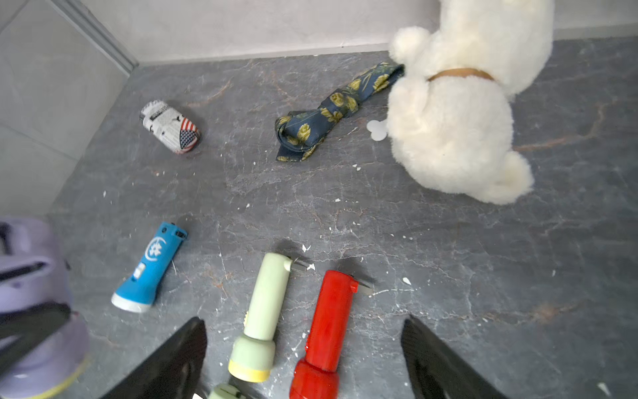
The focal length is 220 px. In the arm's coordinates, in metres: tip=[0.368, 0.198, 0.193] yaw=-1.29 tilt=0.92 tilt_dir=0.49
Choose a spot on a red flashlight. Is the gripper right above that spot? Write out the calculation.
Red flashlight: pixel (328, 321)
Where the gripper would land: (347, 317)
Gap right in the image ≈ -0.018 m
Gap up in the image ≈ -0.003 m
Image right, in the arm's axes = (cos(yaw), sin(yaw)) = (cos(-1.29), sin(-1.29)) = (0.277, -0.961)
Image up, in the arm's axes = (-sin(yaw), cos(yaw)) = (0.961, 0.277)
Move = gap right · image right + gap up · image up = -0.018 · (0.277, -0.961) + (-0.003) · (0.961, 0.277) = (-0.008, 0.016) m
New position = tip + move = (0.368, 0.198) + (-0.008, 0.016) = (0.360, 0.214) m
Distance to move = √((-0.008)² + 0.016²) = 0.018 m
Lined up (within 0.02 m)? 0.018 < 0.02, so yes
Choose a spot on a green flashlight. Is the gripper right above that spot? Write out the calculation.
Green flashlight: pixel (265, 304)
Where the gripper would land: (347, 317)
Gap right in the image ≈ -0.088 m
Gap up in the image ≈ 0.012 m
Image right, in the arm's axes = (cos(yaw), sin(yaw)) = (cos(-1.29), sin(-1.29)) = (0.277, -0.961)
Image up, in the arm's axes = (-sin(yaw), cos(yaw)) = (0.961, 0.277)
Move = gap right · image right + gap up · image up = -0.088 · (0.277, -0.961) + 0.012 · (0.961, 0.277) = (-0.013, 0.088) m
New position = tip + move = (0.368, 0.198) + (-0.013, 0.088) = (0.355, 0.286) m
Distance to move = √((-0.013)² + 0.088²) = 0.089 m
Lined up (within 0.02 m)? 0.089 ≥ 0.02, so no
